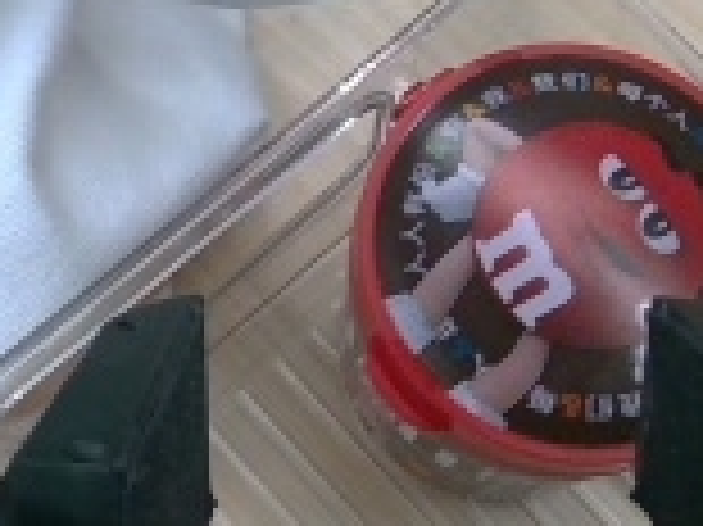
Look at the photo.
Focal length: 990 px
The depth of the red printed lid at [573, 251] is 14.0 centimetres.
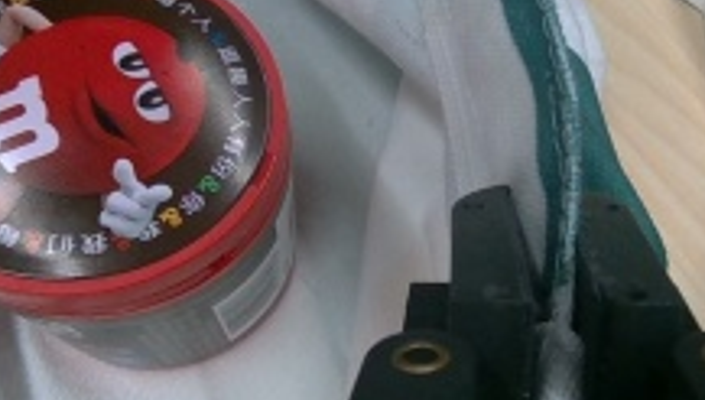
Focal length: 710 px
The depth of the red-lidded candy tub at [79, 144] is 12.3 centimetres.
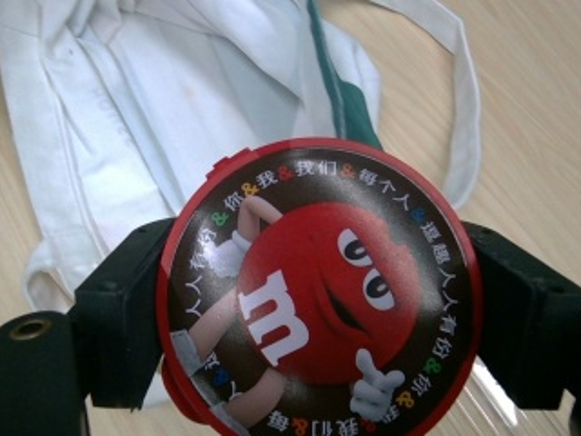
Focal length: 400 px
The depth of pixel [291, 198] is 7.6 centimetres.
